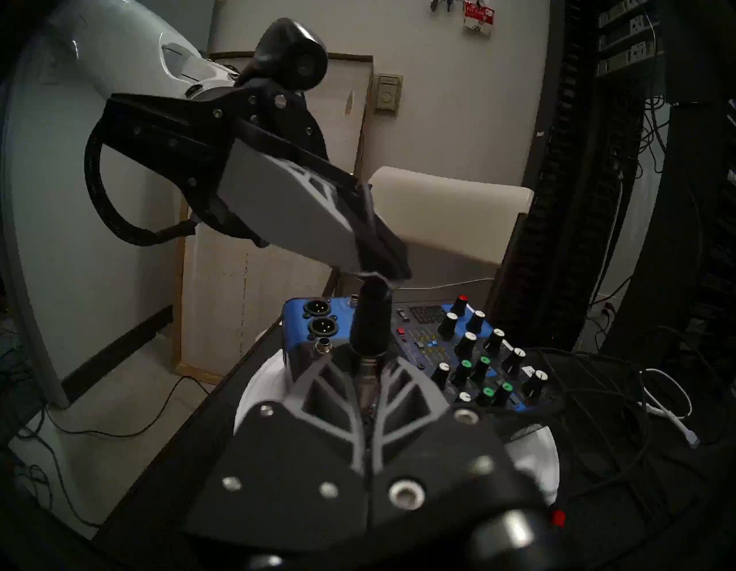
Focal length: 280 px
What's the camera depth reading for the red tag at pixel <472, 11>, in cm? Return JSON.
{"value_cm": 77.4}
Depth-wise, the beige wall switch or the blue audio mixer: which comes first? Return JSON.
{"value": "blue audio mixer"}
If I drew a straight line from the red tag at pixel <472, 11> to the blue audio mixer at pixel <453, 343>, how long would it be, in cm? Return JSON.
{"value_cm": 115.0}
